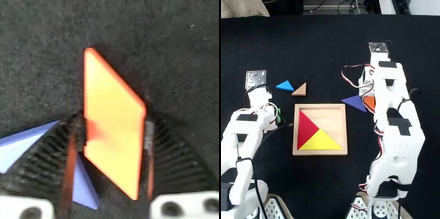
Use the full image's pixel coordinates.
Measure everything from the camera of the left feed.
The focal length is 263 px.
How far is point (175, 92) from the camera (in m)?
0.117
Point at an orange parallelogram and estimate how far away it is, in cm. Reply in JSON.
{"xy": [111, 105], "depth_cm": 11.7}
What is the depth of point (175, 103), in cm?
11.8
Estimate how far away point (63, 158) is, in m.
0.095
